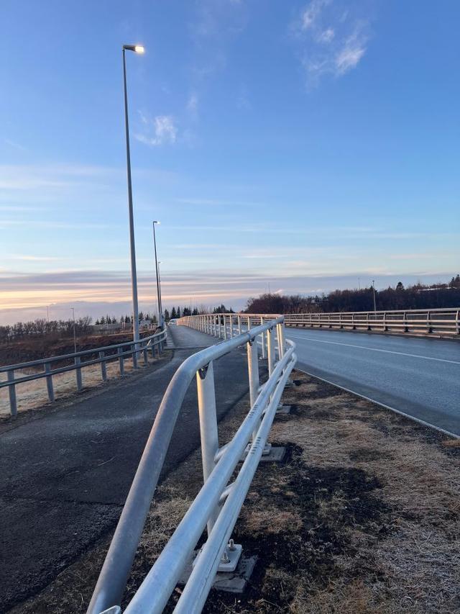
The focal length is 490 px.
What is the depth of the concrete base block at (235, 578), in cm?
301.8
